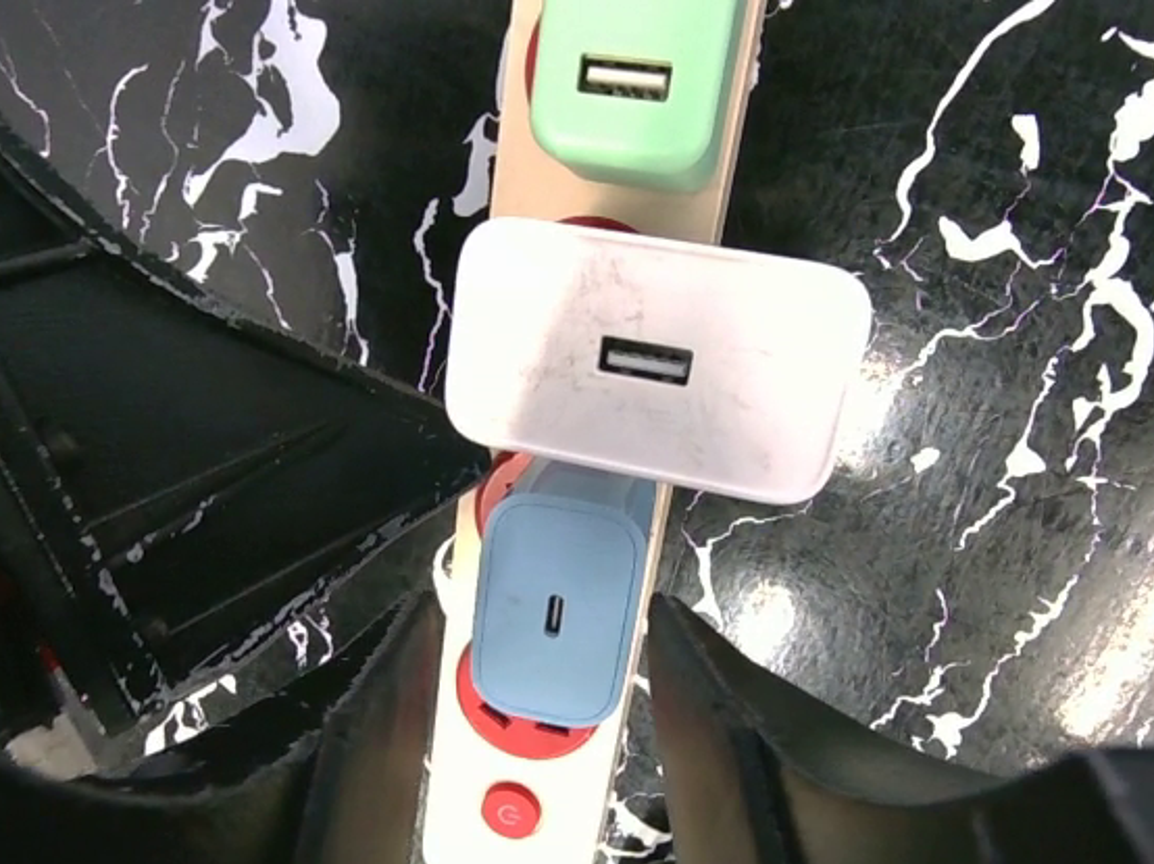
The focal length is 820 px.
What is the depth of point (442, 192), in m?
0.20
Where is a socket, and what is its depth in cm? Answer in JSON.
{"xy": [561, 827], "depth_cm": 20.6}
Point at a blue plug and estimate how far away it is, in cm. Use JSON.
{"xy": [550, 594], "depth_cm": 13.7}
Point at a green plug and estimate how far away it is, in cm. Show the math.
Pixel: (623, 86)
Edges: (535, 73), (728, 98)
Span in pixels = sqrt((728 - 535)**2 + (98 - 73)**2) = 195 px
Actual span ~ 2.6 cm
Distance = focal length * actual span / span in pixels = 820 * 2.6 / 195 = 10.9 cm
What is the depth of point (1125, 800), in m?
0.03
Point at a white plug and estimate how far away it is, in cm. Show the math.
Pixel: (655, 365)
Edges: (452, 326), (845, 392)
Span in pixels = sqrt((845 - 452)**2 + (392 - 326)**2) = 399 px
Actual span ~ 5.3 cm
Distance = focal length * actual span / span in pixels = 820 * 5.3 / 399 = 10.9 cm
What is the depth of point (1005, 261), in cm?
17.2
